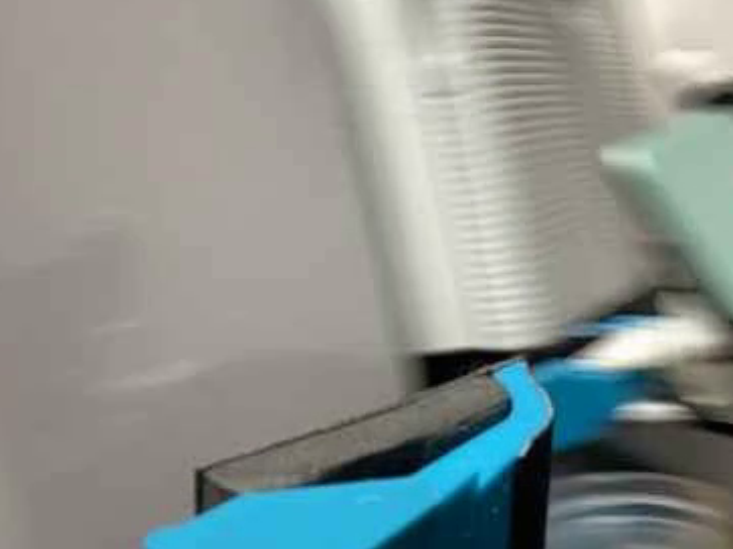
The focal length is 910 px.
Query: Next: the surface at (85, 107) or the surface at (414, 350), which is closer to the camera? Answer in JSON.
Result: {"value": "surface at (85, 107)"}
Query: In three-dimensional space, how far apart are the surface at (414, 350) and the surface at (572, 212) in millimetres? Answer in JSON.
Result: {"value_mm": 140}
Query: is the surface at (572, 212) more distant from the lens than the surface at (71, 364)
Answer in JSON.
Result: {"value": true}
Query: Compared with the surface at (449, 315), is the surface at (687, 521) farther from the camera? Answer in JSON.
Result: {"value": false}
Query: Check: the surface at (586, 160) nearer than 1300 millimeters to camera? Answer in JSON.
Result: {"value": true}
Query: Next, the distance between the surface at (71, 364) and the surface at (586, 160). [millimetres] Answer in JSON.
Result: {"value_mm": 389}
